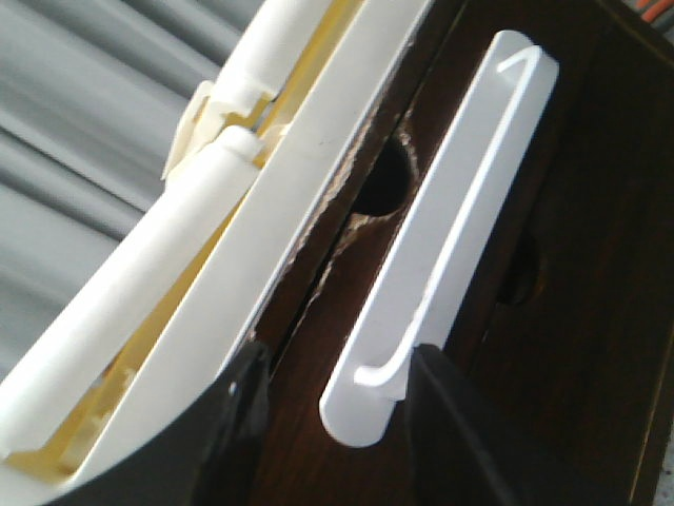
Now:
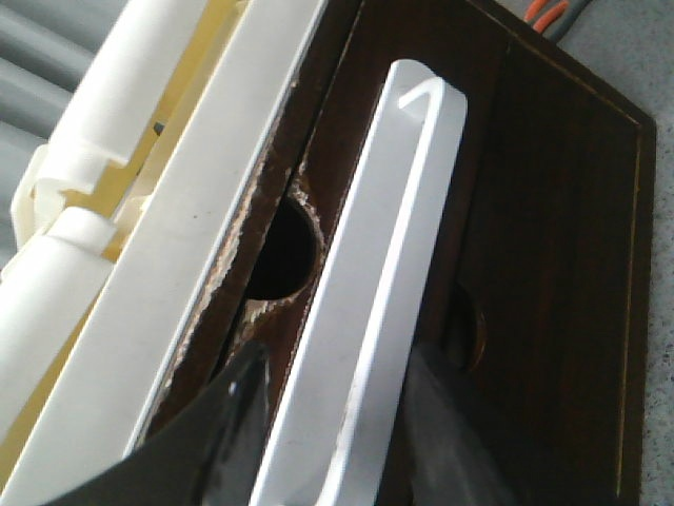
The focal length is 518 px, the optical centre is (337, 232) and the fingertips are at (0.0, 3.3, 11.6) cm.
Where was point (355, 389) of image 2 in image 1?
[431, 280]
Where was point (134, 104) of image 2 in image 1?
[285, 51]
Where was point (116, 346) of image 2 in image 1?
[256, 229]
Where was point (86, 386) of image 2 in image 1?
[234, 254]
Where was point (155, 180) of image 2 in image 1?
[293, 113]
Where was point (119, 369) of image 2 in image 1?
[257, 246]
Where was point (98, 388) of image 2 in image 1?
[242, 257]
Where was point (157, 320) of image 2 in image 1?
[286, 216]
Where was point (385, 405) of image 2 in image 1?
[453, 297]
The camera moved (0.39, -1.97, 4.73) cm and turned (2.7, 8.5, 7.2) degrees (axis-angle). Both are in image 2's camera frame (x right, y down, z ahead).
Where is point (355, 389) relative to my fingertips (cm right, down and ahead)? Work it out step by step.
Match in image 1: (431, 280)
Lens distortion: small
Without the rotation = (431, 280) rotated by (-2.7, -8.5, -7.2) degrees = (360, 296)
Shift in y = 296 - 389 = -93 px
Pixels from centre = 296 - 232 = 64 px
Depth = (focal length * move down - pixels from centre * move ahead) / shift = (518 * (-1.97) - 64 * 4.73) / (-93) = (-1020.46 - 302.72) / (-93) = -1323.18 / (-93) = 14.2 cm
Right of the camera = (x - centre x) * depth / focal length = (355 - 337) * 14.2 / 518 = 0.5 cm
Down from the camera = (y - centre y) * depth / focal length = (389 - 232) * 14.2 / 518 = 4.3 cm
From the fingertips = (right, down, depth) - fingertips = (0.5, 4.3, 14.2) - (0.0, 3.3, 11.6) = (0.5, 1.0, 2.6) cm
Between the fingers? no
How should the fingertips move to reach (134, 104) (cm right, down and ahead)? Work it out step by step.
Match in image 1: (285, 51)
Lens distortion: small
Without the rotation = (285, 51) rotated by (-2.7, -8.5, -7.2) degrees = (186, 86)
Shift in x = 186 - 134 = 52 px
Pixels from centre = 186 - 337 = -151 px
Depth = (focal length * move right - pixels from centre * move ahead) / shift = (518 * 0.39 - (-151) * 4.73) / 52 = (202.02 - (-714.23)) / 52 = 916.25 / 52 = 17.6 cm
Right of the camera = (x - centre x) * depth / focal length = (134 - 337) * 17.6 / 518 = -6.9 cm
Down from the camera = (y - centre y) * depth / focal length = (104 - 232) * 17.6 / 518 = -4.3 cm
From the fingertips = (right, down, depth) - fingertips = (-6.9, -4.3, 17.6) - (0.0, 3.3, 11.6) = (-6.9, -7.6, 6.0) cm
Between the fingers? no
